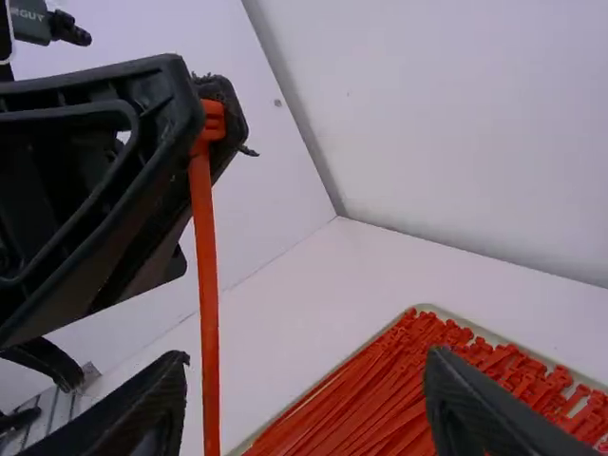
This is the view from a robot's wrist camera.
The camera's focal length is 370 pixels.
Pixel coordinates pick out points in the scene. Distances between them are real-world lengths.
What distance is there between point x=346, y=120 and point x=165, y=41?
Just about 0.369 m.
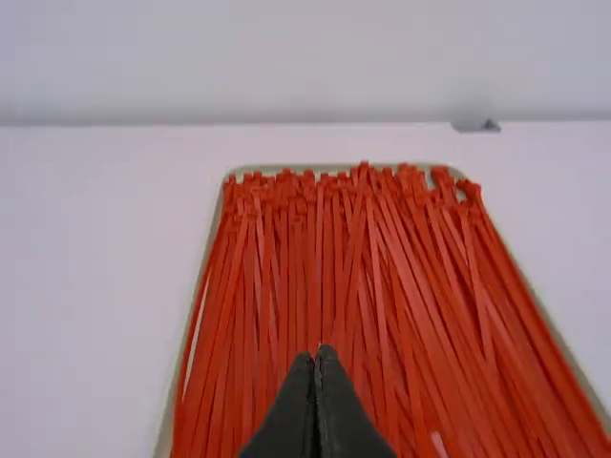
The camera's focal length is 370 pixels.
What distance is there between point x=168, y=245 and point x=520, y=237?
Just about 0.326 m.
